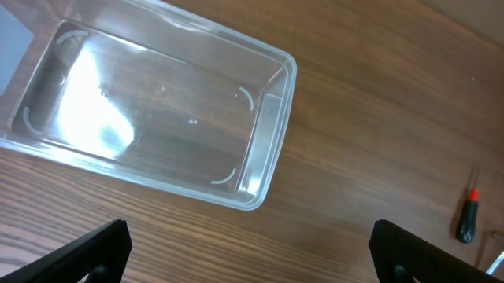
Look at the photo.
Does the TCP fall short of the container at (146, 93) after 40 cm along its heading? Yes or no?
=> No
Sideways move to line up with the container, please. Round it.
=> To be in line with the container, the fingertips should slide 14 cm left.
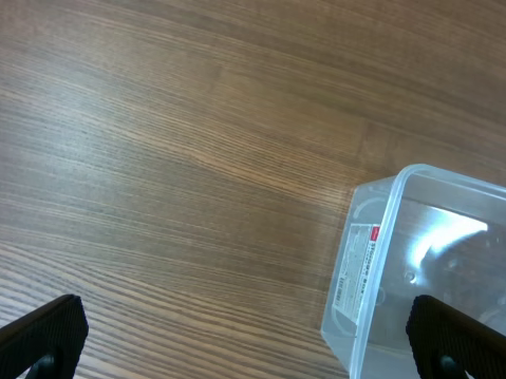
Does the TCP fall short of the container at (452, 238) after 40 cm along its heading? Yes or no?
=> No
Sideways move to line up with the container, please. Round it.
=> To be in line with the container, the fingertips should slide 22 cm right.
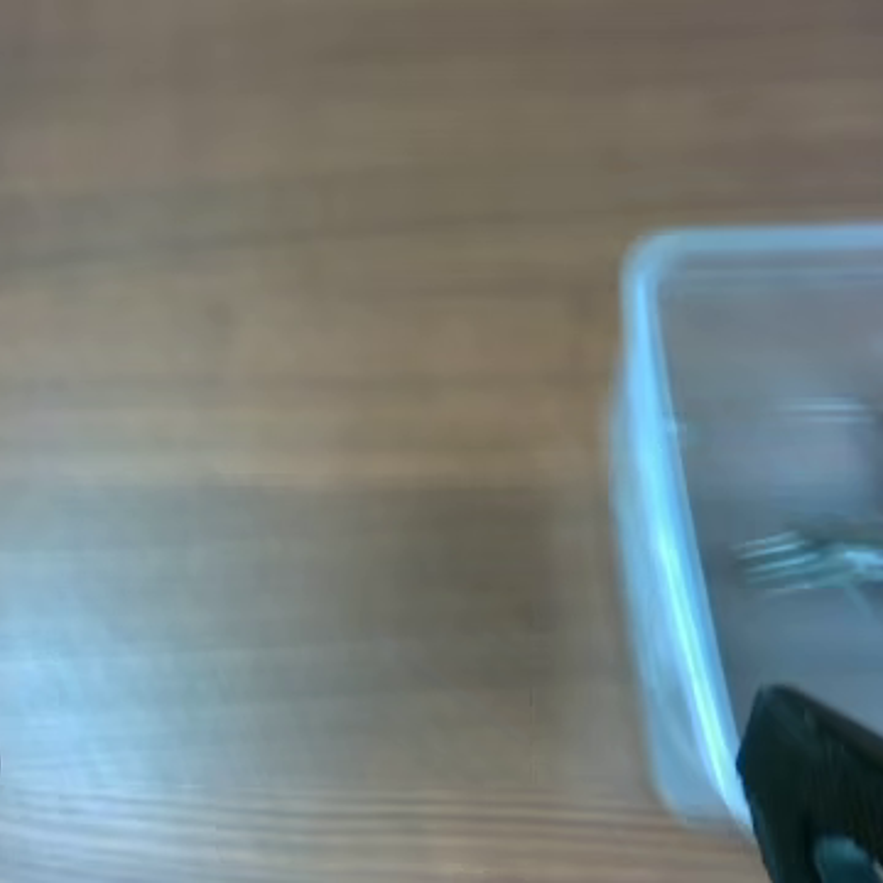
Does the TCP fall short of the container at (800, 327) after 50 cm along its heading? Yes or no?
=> No
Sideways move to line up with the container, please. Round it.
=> To be in line with the container, the fingertips should slide 16 cm right.
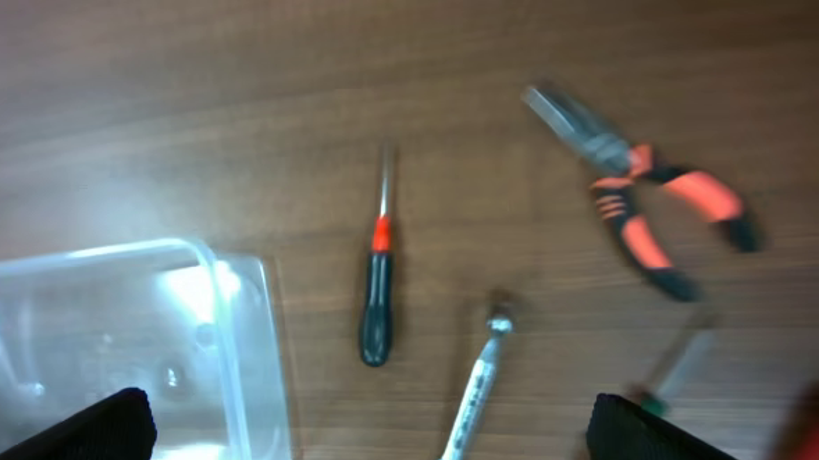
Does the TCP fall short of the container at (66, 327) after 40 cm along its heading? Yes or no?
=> No
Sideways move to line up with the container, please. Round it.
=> To be in line with the container, the fingertips should slide 24 cm left.
